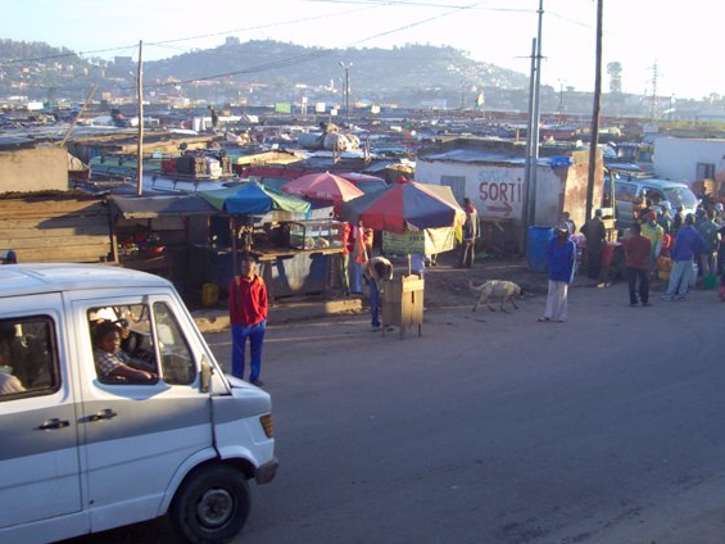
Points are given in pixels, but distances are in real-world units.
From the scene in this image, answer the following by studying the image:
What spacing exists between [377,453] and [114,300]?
11.0ft

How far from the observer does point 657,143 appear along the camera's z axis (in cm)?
3639

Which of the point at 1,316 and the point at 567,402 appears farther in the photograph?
the point at 567,402

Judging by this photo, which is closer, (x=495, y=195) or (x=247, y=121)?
(x=495, y=195)

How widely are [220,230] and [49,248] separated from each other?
3.35 metres

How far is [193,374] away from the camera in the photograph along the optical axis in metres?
6.15

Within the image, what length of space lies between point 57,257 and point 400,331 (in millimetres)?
5291

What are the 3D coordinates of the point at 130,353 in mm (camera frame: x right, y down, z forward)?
(-1626, 571, 6082)

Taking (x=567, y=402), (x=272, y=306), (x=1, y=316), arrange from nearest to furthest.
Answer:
(x=1, y=316) < (x=567, y=402) < (x=272, y=306)

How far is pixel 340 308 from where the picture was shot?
15.3m

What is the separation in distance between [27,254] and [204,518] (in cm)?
774

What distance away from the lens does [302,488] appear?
24.1 feet

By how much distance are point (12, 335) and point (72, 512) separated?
119 centimetres

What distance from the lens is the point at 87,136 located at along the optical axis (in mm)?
38643

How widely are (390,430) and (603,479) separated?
231cm

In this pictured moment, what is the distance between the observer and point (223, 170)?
77.6ft

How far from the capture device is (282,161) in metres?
30.0

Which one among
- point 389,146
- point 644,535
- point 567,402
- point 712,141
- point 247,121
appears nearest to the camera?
point 644,535

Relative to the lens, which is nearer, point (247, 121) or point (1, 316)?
point (1, 316)

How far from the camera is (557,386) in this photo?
10.8 m

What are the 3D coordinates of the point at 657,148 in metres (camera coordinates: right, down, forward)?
(12.63, -5.30, 36.30)

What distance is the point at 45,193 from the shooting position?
13.0 meters

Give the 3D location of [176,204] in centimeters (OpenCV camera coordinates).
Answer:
(-306, -111, 1425)
